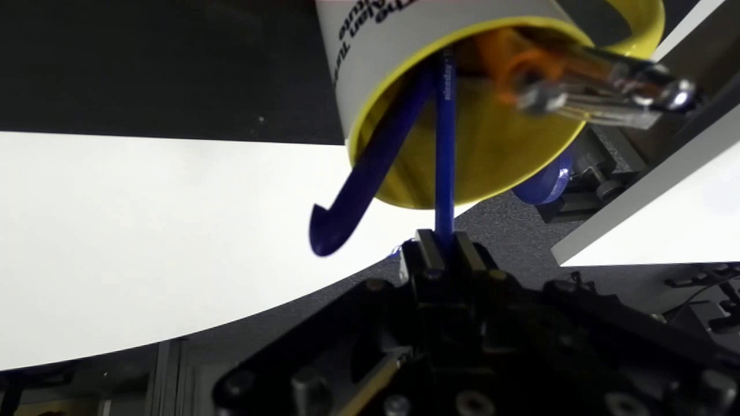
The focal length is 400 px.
The point at (x=303, y=257) to the blue pencil located at (x=445, y=144), how far (millimetres)? -> 255 millimeters.
What distance separates the blue pencil located at (x=445, y=144) from the camera (millimetres)? -> 145 millimeters.
How far does the point at (x=322, y=223) lie from the point of view of this shot (millimetres)? -> 120 millimeters.
how much further back is the point at (x=589, y=215) compared to the point at (x=29, y=51)
Give it in millimetres. -> 275 millimeters.
